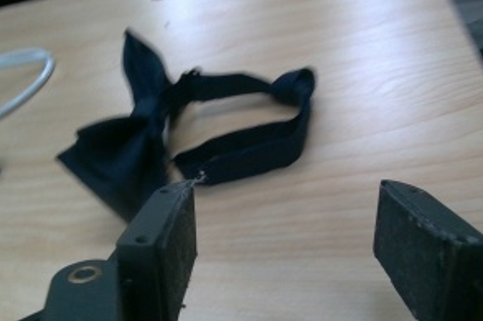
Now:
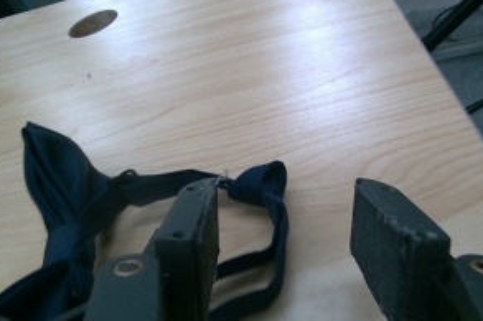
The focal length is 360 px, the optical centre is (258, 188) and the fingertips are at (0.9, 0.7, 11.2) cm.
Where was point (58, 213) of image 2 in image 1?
[143, 88]
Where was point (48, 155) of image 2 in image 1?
[137, 54]
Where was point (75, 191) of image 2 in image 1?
[155, 79]
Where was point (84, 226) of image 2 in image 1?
[160, 101]
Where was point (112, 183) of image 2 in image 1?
[183, 77]
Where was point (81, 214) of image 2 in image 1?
[158, 93]
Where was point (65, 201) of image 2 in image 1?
[147, 83]
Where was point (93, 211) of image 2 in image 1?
[166, 95]
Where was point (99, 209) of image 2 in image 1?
[170, 96]
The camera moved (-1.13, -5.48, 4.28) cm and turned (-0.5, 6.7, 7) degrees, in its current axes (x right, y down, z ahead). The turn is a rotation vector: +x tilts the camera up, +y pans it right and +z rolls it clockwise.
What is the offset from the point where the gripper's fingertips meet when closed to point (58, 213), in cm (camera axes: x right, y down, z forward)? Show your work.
In image 1: (143, 88)
Lens distortion: small
With the camera's turn undone = (143, 88) rotated by (0.5, -6.7, -7) degrees = (82, 98)
Disparity in y = 98 - 213 = -115 px
Pixels from centre = 98 - 188 = -90 px
Depth = (focal length × move down - pixels from centre × move ahead) / disparity = (360 × (-5.48) - (-90) × 4.28) / (-115) = (-1972.8 - (-385.2)) / (-115) = -1587.6 / (-115) = 13.8 cm
Right of the camera = (x - centre x) × depth / focal length = (58 - 258) × 13.8 / 360 = -7.7 cm
Down from the camera = (y - centre y) × depth / focal length = (213 - 188) × 13.8 / 360 = 1.0 cm
From the fingertips = (right, down, depth) - fingertips = (-7.7, 1.0, 13.8) - (0.9, 0.7, 11.2) = (-8.6, 0.3, 2.6) cm
Is that point where the fingertips would close? no
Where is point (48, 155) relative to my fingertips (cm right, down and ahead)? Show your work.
In image 1: (137, 54)
Lens distortion: small
With the camera's turn undone = (137, 54) rotated by (0.5, -6.7, -7) degrees = (71, 63)
Disparity in y = 63 - 155 = -92 px
Pixels from centre = 63 - 188 = -125 px
Depth = (focal length × move down - pixels from centre × move ahead) / disparity = (360 × (-5.48) - (-125) × 4.28) / (-92) = (-1972.8 - (-535)) / (-92) = -1437.8 / (-92) = 15.6 cm
Right of the camera = (x - centre x) × depth / focal length = (48 - 258) × 15.6 / 360 = -9.1 cm
Down from the camera = (y - centre y) × depth / focal length = (155 - 188) × 15.6 / 360 = -1.4 cm
From the fingertips = (right, down, depth) - fingertips = (-9.1, -1.4, 15.6) - (0.9, 0.7, 11.2) = (-10.0, -2.1, 4.4) cm
Is that point where the fingertips would close? no
